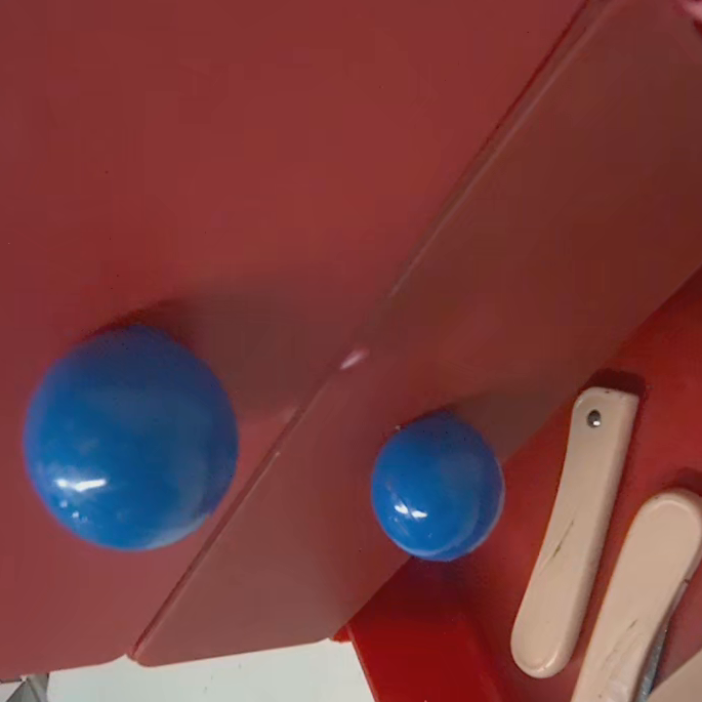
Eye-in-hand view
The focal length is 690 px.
What's the minimum gripper opening that fits around the round blue knob at pixel (128, 426) in metres?
Answer:
That'd be about 0.031 m.
